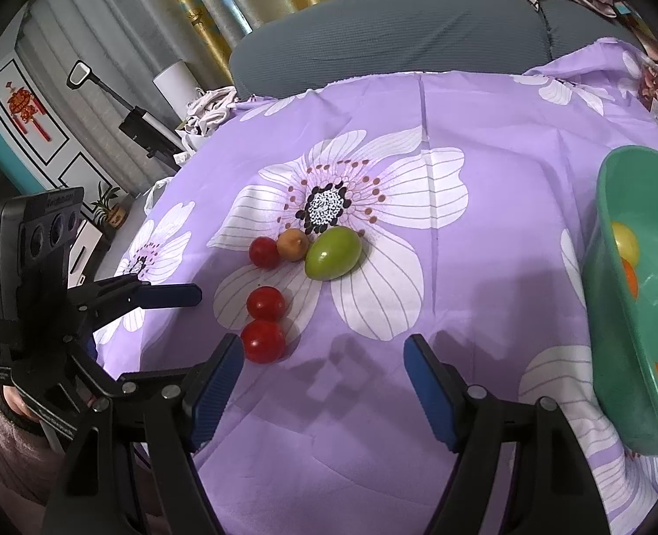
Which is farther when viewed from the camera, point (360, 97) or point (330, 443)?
point (360, 97)

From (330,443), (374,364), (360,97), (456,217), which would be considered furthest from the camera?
(360,97)

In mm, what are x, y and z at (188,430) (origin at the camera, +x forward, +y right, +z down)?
(60, -41, 48)

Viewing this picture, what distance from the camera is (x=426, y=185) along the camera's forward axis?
18.9 cm

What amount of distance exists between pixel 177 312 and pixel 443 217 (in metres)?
0.233

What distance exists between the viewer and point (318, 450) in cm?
12.8

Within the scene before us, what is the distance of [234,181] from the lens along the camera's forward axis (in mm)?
335

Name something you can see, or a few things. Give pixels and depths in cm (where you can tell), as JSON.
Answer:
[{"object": "green bowl", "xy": [626, 298]}, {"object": "small yellow-brown fruit", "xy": [293, 244], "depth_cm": 21.3}, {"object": "green fruit", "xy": [333, 253], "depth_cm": 18.3}]

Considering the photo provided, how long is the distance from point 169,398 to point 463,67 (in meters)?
0.601

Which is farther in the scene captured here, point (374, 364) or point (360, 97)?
point (360, 97)

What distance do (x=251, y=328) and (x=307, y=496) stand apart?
0.374 ft

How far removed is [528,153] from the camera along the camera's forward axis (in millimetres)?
187

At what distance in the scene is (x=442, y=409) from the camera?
2.80 inches

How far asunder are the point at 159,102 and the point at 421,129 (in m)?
1.552

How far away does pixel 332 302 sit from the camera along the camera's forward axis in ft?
0.628

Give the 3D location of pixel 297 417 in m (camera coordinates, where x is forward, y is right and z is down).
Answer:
(0.147, -0.019, 0.093)

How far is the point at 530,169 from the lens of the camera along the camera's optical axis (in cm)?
15.1

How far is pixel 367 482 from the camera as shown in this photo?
0.105m
